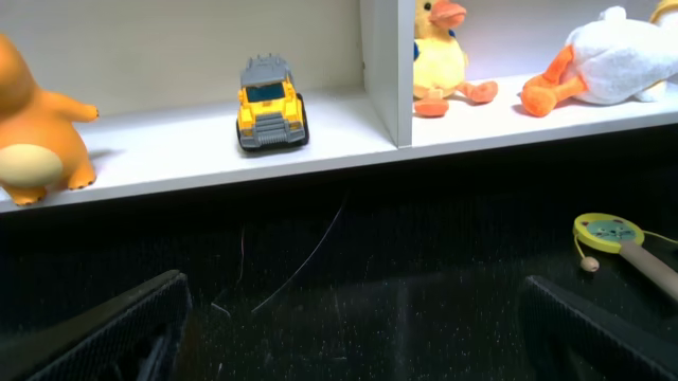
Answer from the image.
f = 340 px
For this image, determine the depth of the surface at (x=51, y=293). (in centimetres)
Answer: 32.4 cm
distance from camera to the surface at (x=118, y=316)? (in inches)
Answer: 2.9 in
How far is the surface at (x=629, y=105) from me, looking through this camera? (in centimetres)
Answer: 31.7 cm
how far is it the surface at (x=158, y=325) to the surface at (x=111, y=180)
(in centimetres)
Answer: 26.9 cm
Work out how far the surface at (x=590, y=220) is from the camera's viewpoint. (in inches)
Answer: 12.8 in
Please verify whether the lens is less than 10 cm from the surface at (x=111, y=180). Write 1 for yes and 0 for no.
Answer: 0
